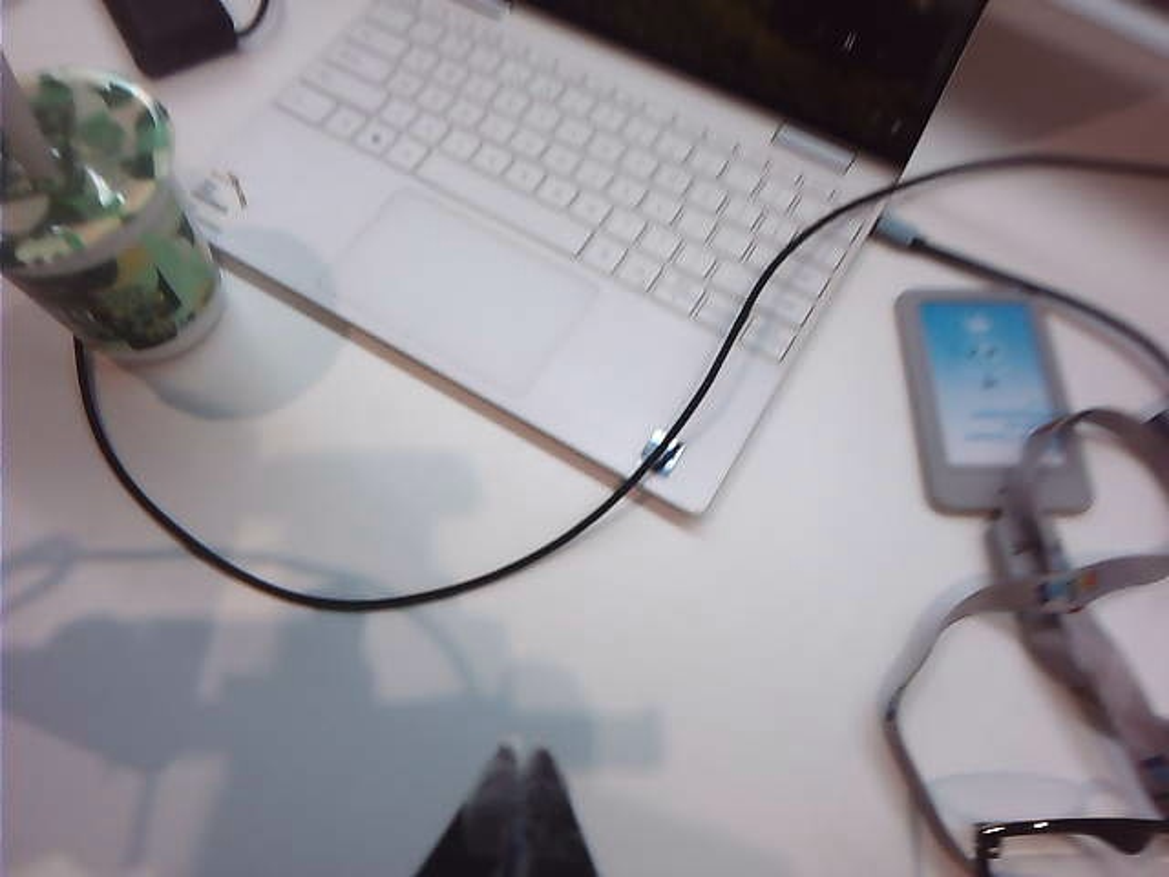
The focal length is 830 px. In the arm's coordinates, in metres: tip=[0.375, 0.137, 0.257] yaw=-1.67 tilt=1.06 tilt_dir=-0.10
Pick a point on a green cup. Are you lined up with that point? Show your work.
Green cup: at (103, 247)
Going straight down, the gripper lands at: (571, 856)
Gap right in the image ~ -0.167 m
Gap up in the image ~ 0.182 m
Image right, in the arm's axes = (cos(yaw), sin(yaw)) = (cos(-1.67), sin(-1.67)) = (-0.099, -0.995)
Image up, in the arm's axes = (-sin(yaw), cos(yaw)) = (0.995, -0.099)
Move = gap right * image right + gap up * image up = -0.167 * (-0.099, -0.995) + 0.182 * (0.995, -0.099) = (0.198, 0.148) m
Goal = tip + move = (0.375, 0.137) + (0.198, 0.148) = (0.573, 0.285) m
Length of the move = sqrt(0.198**2 + 0.148**2) = 0.247 m
Lined up (within 0.02 m)? 0.247 >= 0.02, so no
